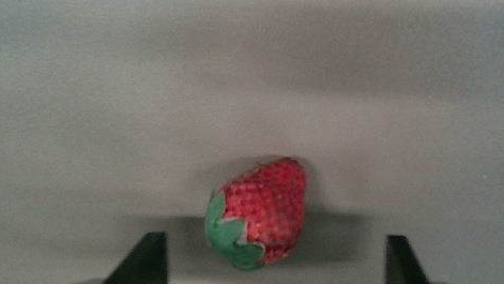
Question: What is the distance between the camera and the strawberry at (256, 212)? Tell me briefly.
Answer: Depth: 133 millimeters.

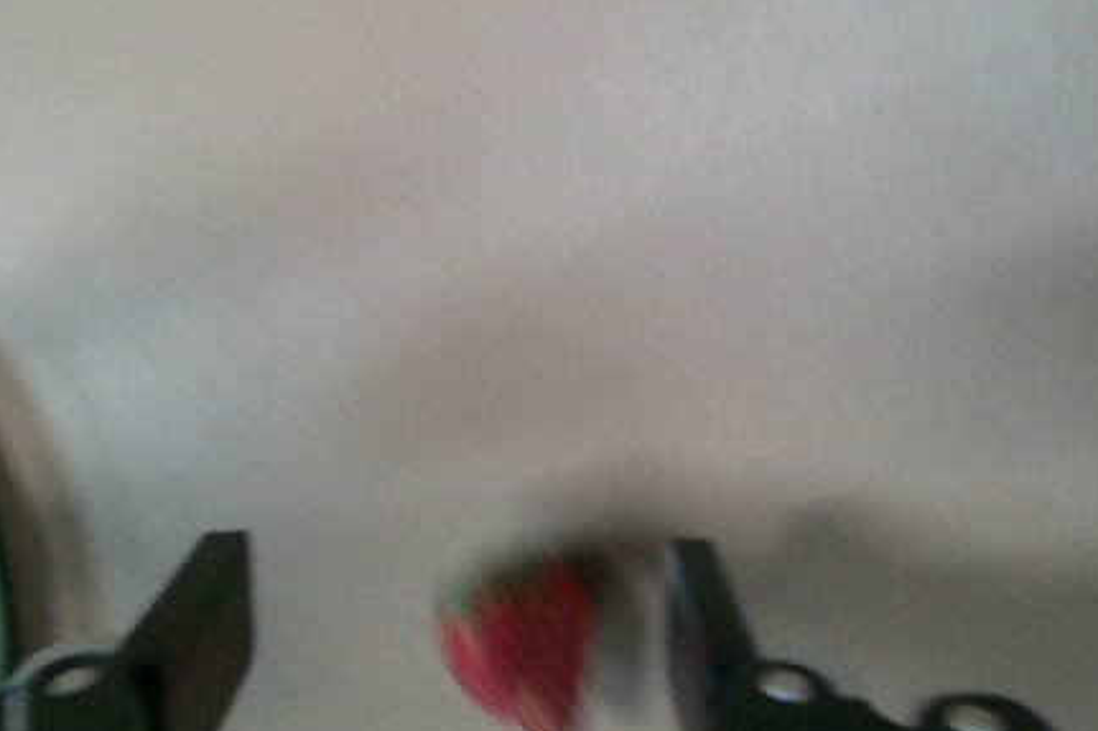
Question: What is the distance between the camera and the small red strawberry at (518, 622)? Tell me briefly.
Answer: Depth: 190 millimeters.

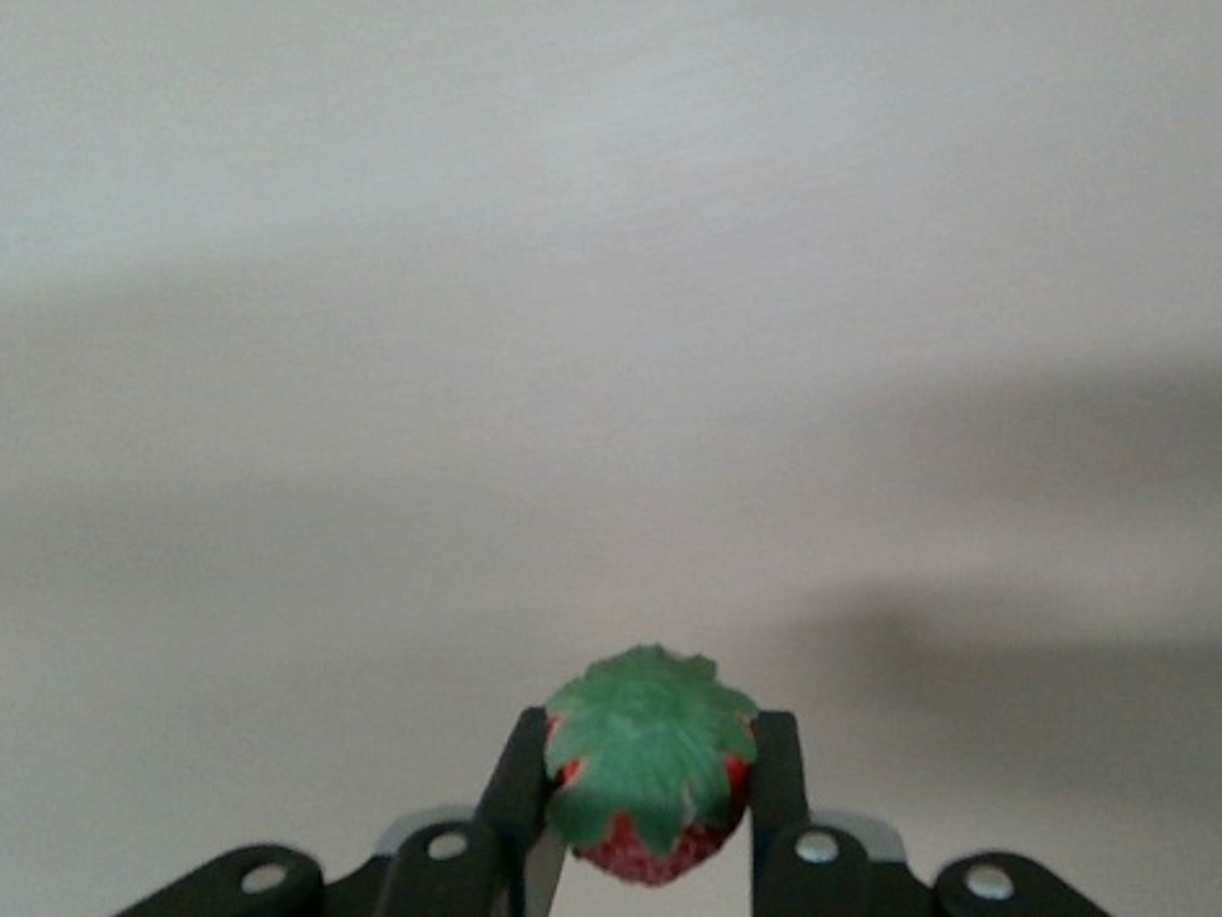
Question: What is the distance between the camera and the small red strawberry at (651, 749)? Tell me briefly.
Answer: Depth: 133 millimeters.

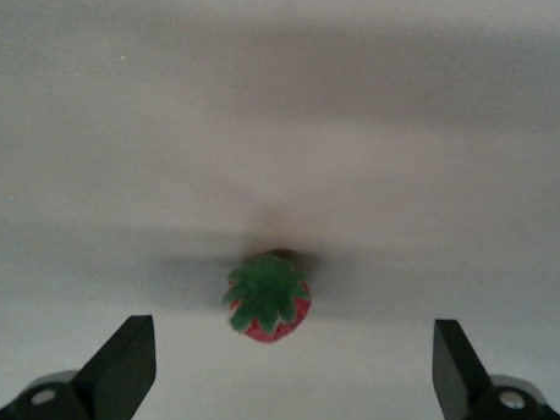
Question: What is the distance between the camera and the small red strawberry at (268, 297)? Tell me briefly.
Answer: Depth: 167 millimeters.

